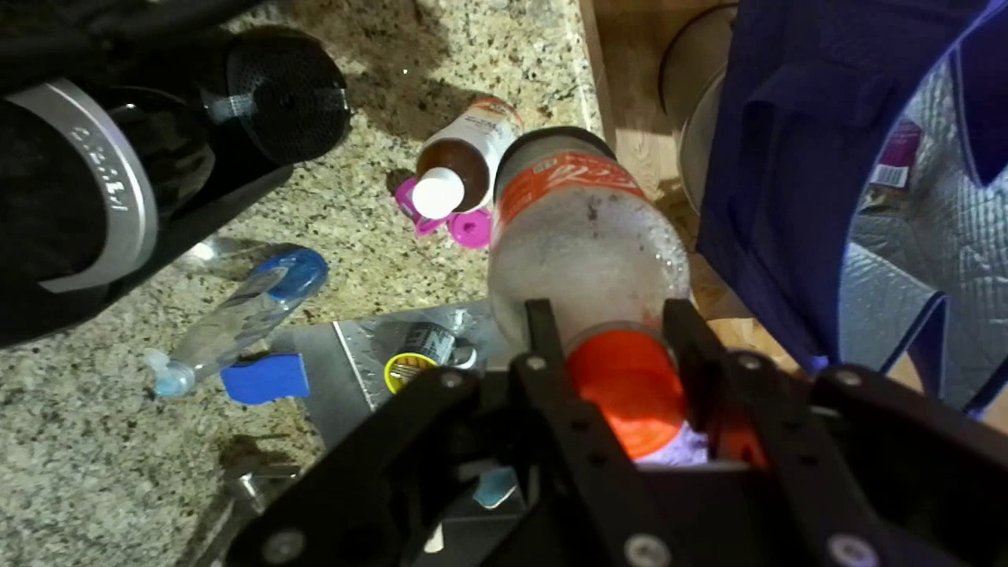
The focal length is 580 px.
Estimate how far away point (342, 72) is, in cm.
58.2
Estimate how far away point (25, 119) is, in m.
0.31
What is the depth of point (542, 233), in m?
0.18
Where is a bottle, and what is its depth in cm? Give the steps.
Position in the image: (285, 280)
Edge pixels: (221, 303), (253, 343)
Size in pixels = sqrt((253 - 221)^2 + (343 - 303)^2) = 51 px
Physical size: about 5.5 cm
Distance from the camera = focal length * physical size / size in pixels = 580 * 5.5 / 51 = 62.5 cm
